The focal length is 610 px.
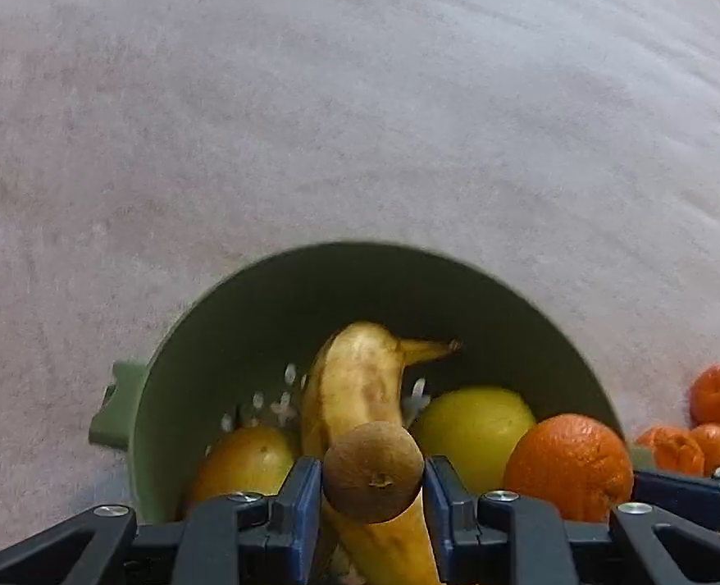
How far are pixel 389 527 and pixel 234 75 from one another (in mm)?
351

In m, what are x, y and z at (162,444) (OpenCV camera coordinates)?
(-0.072, 0.055, 0.211)

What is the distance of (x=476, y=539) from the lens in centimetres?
10.2

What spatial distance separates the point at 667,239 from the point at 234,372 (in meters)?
0.384

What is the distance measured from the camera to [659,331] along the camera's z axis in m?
0.402

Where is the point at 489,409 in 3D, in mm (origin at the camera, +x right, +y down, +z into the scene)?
(56, 50, 258)

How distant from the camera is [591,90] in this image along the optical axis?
1.931 ft

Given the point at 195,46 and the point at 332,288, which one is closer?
the point at 332,288

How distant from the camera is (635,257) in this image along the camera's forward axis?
443 millimetres

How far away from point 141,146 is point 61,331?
0.140 m

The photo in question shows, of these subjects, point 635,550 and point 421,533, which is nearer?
point 635,550

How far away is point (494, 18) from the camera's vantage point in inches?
24.60

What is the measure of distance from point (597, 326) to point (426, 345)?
0.161m

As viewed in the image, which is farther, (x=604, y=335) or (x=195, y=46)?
(x=195, y=46)

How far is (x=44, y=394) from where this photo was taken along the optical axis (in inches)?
10.14

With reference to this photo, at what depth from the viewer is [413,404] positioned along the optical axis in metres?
0.312

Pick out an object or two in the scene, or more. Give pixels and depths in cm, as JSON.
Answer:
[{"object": "brown kiwi", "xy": [371, 473], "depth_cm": 14.2}, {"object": "browned banana", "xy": [355, 382], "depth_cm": 22.9}, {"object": "green bowl", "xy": [375, 278], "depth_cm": 27.5}]

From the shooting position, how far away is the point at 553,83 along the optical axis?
57.1 centimetres
